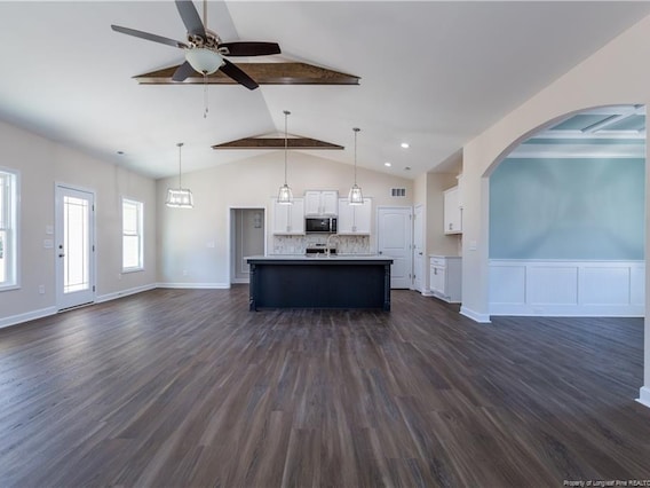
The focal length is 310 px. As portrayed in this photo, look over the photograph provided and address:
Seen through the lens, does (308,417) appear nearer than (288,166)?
Yes

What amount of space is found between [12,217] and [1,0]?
296 centimetres

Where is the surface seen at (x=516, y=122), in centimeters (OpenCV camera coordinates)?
(230, -146, 373)

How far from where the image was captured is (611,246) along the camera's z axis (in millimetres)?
4874

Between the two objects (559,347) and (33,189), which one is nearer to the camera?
(559,347)

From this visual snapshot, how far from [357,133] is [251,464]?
17.3 feet

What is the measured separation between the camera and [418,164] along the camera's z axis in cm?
660

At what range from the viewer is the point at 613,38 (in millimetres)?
2437

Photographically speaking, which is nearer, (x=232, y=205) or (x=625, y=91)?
(x=625, y=91)

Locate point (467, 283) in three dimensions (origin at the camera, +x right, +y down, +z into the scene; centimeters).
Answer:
(227, 63, 496)

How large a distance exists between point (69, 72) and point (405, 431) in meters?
4.77

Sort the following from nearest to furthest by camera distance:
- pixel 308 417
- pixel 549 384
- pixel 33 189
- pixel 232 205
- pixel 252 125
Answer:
1. pixel 308 417
2. pixel 549 384
3. pixel 33 189
4. pixel 252 125
5. pixel 232 205

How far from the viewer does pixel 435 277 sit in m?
6.66

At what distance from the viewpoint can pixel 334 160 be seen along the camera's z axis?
7.90 metres

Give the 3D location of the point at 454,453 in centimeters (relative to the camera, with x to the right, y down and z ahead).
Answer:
(72, 116, 172)

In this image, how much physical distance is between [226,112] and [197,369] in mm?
4212

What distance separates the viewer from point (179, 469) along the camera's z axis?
5.10ft

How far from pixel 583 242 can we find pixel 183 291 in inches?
312

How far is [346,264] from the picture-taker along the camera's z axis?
5182 mm

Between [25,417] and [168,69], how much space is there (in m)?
3.74

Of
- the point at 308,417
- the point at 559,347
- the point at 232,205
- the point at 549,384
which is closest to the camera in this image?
the point at 308,417

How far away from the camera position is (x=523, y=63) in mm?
2899

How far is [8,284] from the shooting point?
4206 mm
